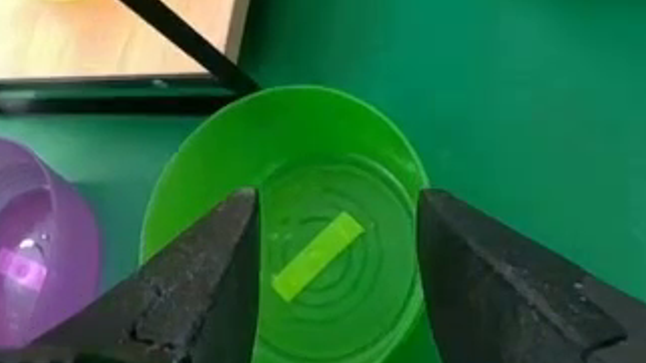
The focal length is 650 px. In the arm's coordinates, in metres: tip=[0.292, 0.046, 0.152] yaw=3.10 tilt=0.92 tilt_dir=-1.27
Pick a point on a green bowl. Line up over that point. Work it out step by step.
Green bowl: at (295, 261)
Spot straight below the gripper: (485, 343)
Error right in the picture ≈ -0.074 m
Error up in the picture ≈ 0.038 m
Picture right, in the arm's axes = (cos(yaw), sin(yaw)) = (cos(3.10), sin(3.10)) = (-0.999, 0.042)
Picture up, in the arm's axes = (-sin(yaw), cos(yaw)) = (-0.042, -0.999)
Move = error right * picture right + error up * picture up = -0.074 * (-0.999, 0.042) + 0.038 * (-0.042, -0.999) = (0.072, -0.041) m
Goal = tip + move = (0.292, 0.046) + (0.072, -0.041) = (0.364, 0.005) m
Length of the move = sqrt(0.072^2 + (-0.041)^2) = 0.083 m
Lined up already (within 0.02 m)? 0.083 >= 0.02, so no
